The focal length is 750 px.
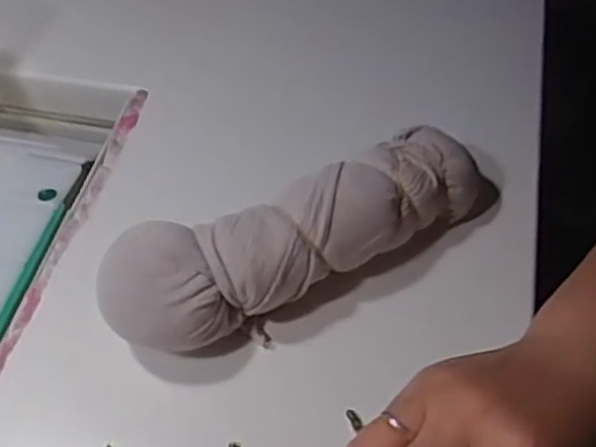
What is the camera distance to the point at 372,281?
402 mm

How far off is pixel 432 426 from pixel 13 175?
0.29 m

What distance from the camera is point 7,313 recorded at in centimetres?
38.3

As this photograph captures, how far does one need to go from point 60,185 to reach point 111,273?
0.12m

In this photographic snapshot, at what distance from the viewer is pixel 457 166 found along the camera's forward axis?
1.322 ft

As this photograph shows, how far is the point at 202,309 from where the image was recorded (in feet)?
1.12

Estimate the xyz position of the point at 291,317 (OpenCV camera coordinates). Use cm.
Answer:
(-0.3, 4.8, 38.4)

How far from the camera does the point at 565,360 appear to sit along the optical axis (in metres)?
0.31

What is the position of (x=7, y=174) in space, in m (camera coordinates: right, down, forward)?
(-0.170, -0.029, 0.439)

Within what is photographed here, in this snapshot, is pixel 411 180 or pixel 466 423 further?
pixel 411 180

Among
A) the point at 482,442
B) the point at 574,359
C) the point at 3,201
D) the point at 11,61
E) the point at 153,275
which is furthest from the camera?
the point at 11,61

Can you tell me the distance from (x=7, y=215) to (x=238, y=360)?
15.9 cm

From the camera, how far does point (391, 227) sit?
378mm

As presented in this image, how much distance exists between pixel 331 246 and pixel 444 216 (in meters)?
0.08

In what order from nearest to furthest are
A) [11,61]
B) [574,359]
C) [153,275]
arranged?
[574,359] < [153,275] < [11,61]

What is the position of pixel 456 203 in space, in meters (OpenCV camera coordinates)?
(0.085, -0.011, 0.406)

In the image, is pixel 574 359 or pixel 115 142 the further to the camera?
pixel 115 142

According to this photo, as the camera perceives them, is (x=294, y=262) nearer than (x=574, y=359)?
No

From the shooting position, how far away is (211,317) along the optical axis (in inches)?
13.55

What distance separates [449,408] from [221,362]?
13.0 centimetres

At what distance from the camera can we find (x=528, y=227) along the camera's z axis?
1.412 ft

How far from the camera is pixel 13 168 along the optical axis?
442 millimetres

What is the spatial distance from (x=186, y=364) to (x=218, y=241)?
64mm
